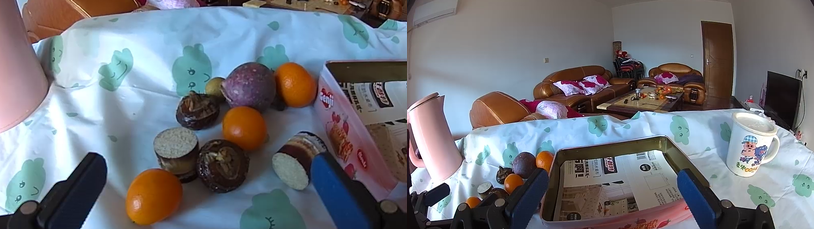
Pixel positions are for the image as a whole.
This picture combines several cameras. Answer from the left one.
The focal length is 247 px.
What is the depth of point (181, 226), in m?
0.144
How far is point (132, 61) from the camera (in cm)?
28.8
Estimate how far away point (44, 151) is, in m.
0.196
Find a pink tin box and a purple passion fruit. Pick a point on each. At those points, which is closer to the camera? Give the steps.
Pink tin box: pixel (401, 171), depth ≈ 15.5 cm
Purple passion fruit: pixel (250, 86), depth ≈ 21.0 cm
Comparison: 15.5 < 21.0
Closer: pink tin box
